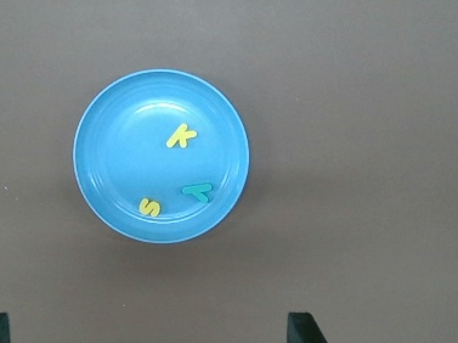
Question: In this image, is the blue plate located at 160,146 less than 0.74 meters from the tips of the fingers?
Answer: yes

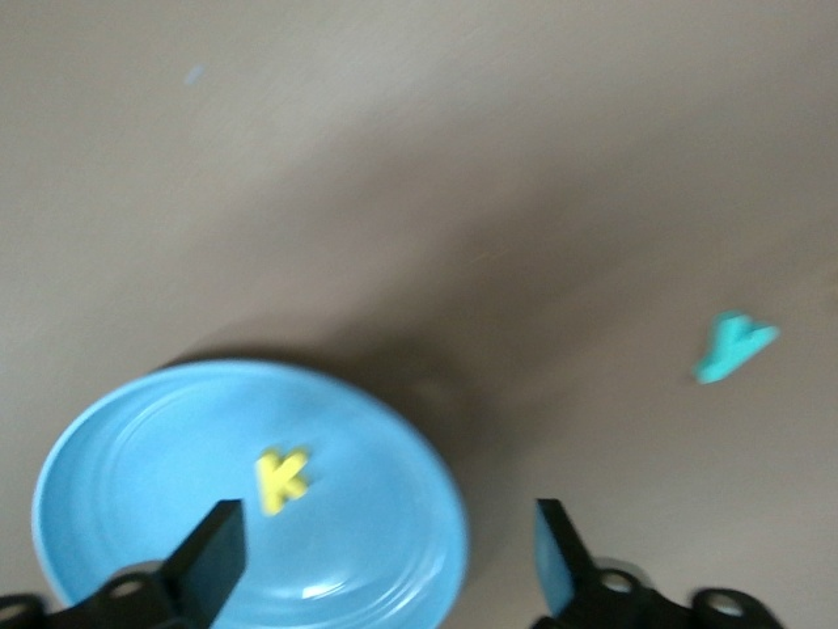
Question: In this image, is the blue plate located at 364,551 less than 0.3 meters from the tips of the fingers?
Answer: yes

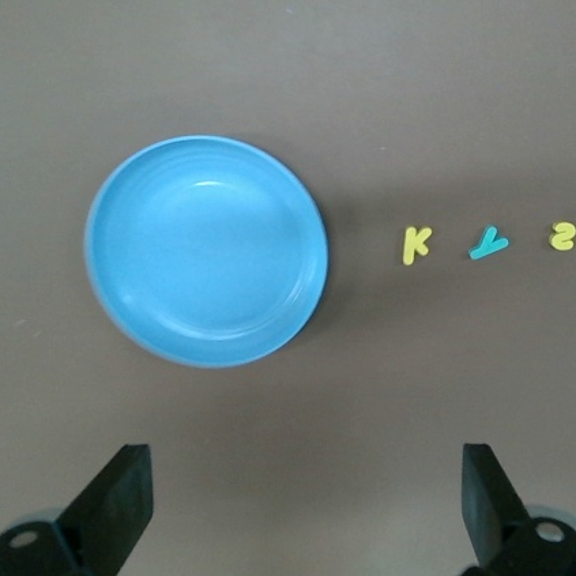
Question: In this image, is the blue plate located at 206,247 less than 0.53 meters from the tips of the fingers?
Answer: yes

